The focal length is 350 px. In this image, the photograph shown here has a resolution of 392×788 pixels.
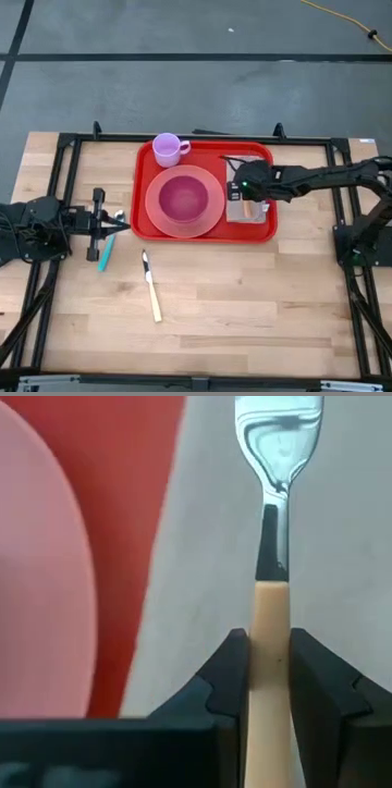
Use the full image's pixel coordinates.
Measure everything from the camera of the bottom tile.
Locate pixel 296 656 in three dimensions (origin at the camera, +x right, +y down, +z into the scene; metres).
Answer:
(0.025, 0.016, 0.086)

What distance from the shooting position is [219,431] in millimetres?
151

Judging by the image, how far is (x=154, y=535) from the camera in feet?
0.54

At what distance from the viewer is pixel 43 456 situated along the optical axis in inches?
6.43

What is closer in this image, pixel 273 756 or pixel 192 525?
pixel 273 756

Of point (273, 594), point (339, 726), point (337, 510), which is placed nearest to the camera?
point (339, 726)

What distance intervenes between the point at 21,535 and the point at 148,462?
7.0cm

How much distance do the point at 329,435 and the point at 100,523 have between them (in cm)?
11.0

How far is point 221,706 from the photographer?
62 millimetres

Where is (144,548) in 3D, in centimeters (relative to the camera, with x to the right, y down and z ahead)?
(-2.3, -2.0, 16.7)

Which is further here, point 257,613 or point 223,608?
point 223,608

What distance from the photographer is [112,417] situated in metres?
0.18

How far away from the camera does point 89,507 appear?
179 mm

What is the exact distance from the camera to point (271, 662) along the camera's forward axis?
102 millimetres

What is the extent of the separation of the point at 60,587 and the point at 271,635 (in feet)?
0.34

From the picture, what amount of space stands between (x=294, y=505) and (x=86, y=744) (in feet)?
0.40

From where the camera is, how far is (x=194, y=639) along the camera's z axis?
144mm
